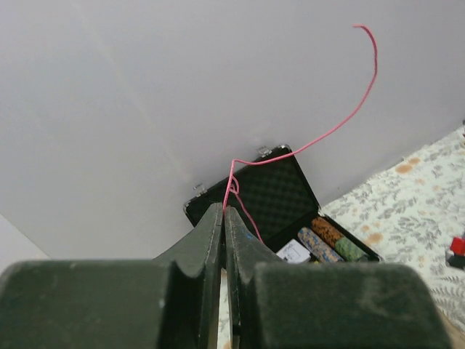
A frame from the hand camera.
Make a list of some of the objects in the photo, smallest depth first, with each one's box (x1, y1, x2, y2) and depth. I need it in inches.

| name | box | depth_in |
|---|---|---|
| red block | [450, 237, 465, 256] | 13.7 |
| green cylindrical object | [335, 237, 368, 262] | 24.1 |
| grey blue cylindrical object | [298, 228, 344, 262] | 24.8 |
| brown cylindrical object | [311, 217, 344, 249] | 26.8 |
| black open case | [185, 145, 381, 262] | 28.6 |

